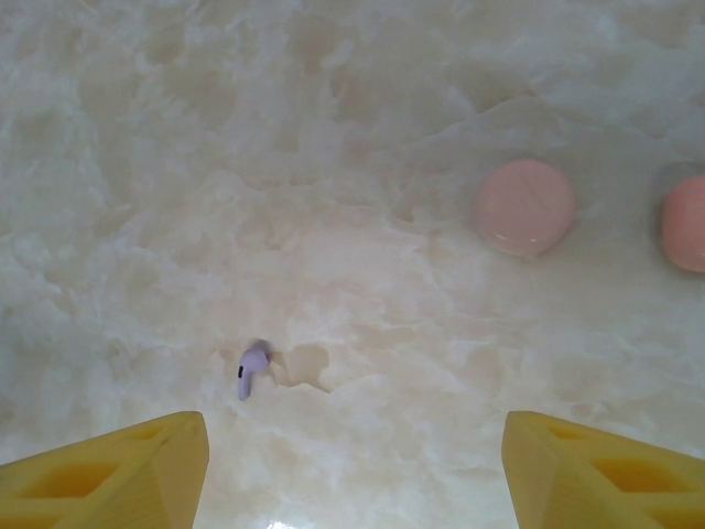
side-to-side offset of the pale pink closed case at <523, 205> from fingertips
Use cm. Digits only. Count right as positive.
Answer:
8.5
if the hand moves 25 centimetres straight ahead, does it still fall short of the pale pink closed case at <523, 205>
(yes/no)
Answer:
no
